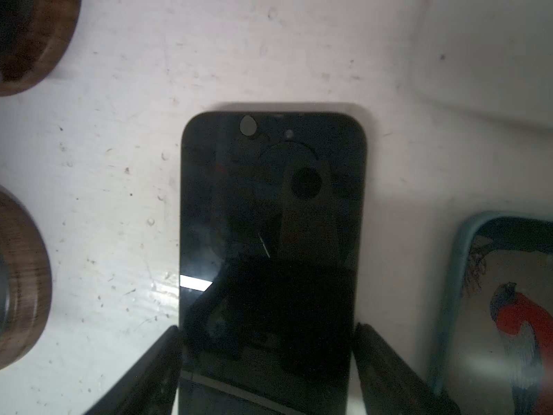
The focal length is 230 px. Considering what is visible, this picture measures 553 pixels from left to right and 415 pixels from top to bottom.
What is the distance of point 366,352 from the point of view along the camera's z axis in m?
0.086

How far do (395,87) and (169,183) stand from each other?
10.0 centimetres

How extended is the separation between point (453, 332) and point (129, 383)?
4.37 inches

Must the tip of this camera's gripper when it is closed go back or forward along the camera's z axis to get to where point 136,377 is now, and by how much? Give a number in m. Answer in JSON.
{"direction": "back", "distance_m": 0.029}

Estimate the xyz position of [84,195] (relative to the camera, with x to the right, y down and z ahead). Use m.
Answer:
(-0.092, -0.005, 0.108)

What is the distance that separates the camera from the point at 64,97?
0.104 m

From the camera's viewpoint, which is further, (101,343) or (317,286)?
(101,343)

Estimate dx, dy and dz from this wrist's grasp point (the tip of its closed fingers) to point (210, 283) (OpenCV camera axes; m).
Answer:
(-0.025, -0.020, 0.001)

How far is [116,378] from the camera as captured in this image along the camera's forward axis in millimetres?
115

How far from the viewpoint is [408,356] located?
0.099m

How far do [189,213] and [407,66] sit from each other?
10.1 cm

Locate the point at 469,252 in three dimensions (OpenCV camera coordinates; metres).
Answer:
(0.070, 0.015, 0.086)

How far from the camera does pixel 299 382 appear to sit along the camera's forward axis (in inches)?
3.76

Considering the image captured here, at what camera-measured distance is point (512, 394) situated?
8.8 cm

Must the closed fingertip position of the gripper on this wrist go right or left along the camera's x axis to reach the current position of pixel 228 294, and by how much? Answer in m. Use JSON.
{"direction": "left", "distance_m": 0.018}

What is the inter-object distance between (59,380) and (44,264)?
0.058m

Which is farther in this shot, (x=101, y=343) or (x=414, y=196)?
(x=101, y=343)

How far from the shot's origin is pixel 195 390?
0.102 meters

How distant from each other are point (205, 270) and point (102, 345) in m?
0.072

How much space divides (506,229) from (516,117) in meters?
0.037

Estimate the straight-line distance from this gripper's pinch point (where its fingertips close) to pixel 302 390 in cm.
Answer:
2.3

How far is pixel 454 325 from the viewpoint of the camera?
0.294 feet

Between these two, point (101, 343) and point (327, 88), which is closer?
point (327, 88)

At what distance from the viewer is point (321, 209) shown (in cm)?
8.9

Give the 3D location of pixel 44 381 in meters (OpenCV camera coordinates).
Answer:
(-0.124, 0.086, 0.120)
